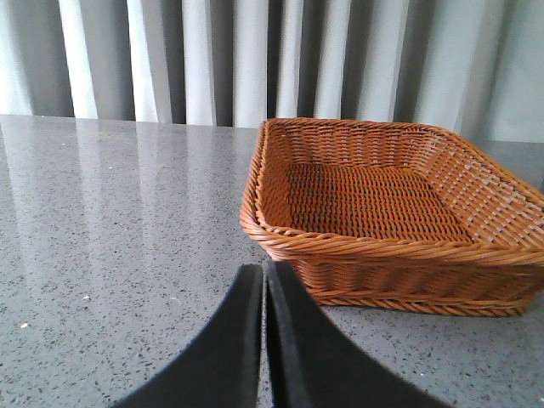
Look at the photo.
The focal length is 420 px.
Does this frame include the brown basket?
Answer:
yep
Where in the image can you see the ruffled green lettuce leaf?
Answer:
I don't see a ruffled green lettuce leaf.
